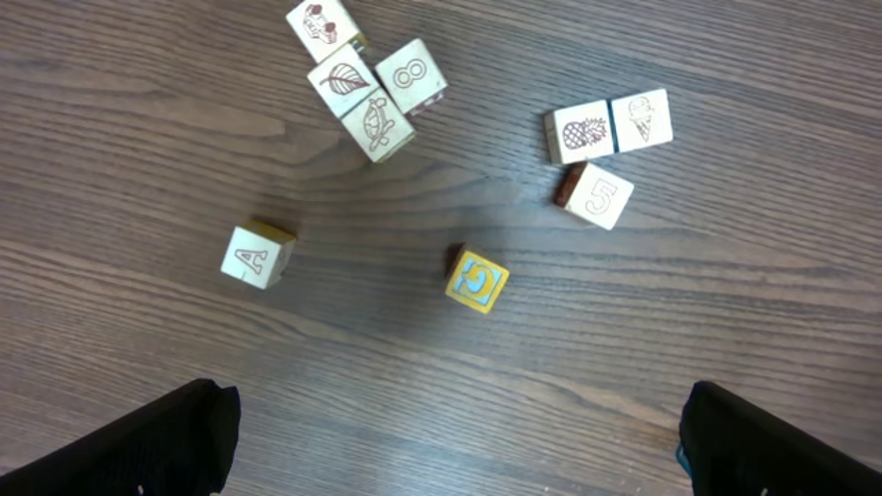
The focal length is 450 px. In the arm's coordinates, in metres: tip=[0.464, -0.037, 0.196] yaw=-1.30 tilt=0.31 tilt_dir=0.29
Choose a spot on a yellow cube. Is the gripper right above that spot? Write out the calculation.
Yellow cube: at (478, 277)
Going straight down, the gripper lands at: (444, 255)
Gap right in the picture ≈ 0.021 m
Gap up in the picture ≈ -0.008 m
Picture right, in the arm's axes = (cos(yaw), sin(yaw)) = (cos(-1.30), sin(-1.30)) = (0.267, -0.964)
Picture up, in the arm's axes = (-sin(yaw), cos(yaw)) = (0.964, 0.267)
Move = gap right × picture right + gap up × picture up = 0.021 × (0.267, -0.964) + (-0.008) × (0.964, 0.267) = (-0.002, -0.022) m
Goal = tip + move = (0.464, -0.037) + (-0.002, -0.022) = (0.462, -0.059) m
Distance to move = √((-0.002)² + (-0.022)²) = 0.022 m
Lined up (within 0.02 m)? 0.022 ≥ 0.02, so no
